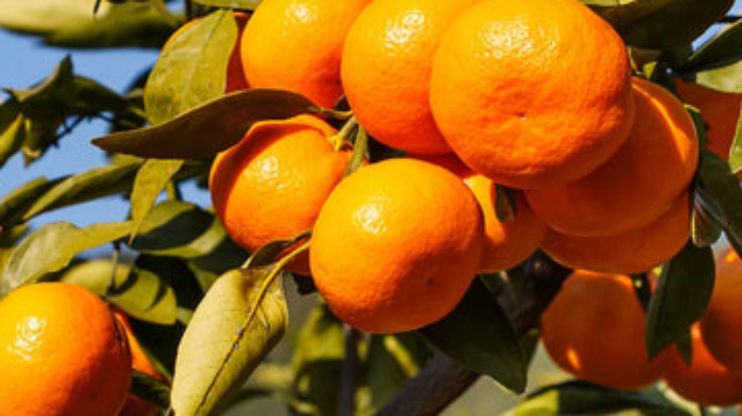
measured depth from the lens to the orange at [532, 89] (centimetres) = 56.6
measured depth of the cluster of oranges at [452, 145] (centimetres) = 58.2
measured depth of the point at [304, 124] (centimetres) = 63.5
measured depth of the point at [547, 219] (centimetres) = 59.8
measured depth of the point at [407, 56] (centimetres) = 58.6
